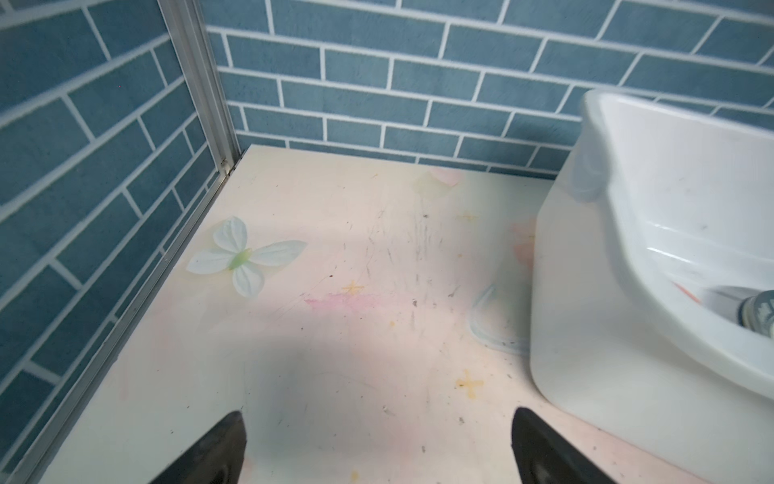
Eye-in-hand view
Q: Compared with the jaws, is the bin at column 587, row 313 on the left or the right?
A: Right.
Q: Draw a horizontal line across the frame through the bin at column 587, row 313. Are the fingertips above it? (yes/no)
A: No.
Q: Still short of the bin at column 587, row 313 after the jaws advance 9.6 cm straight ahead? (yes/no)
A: No.
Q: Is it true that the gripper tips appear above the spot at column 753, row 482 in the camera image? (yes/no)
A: Yes.
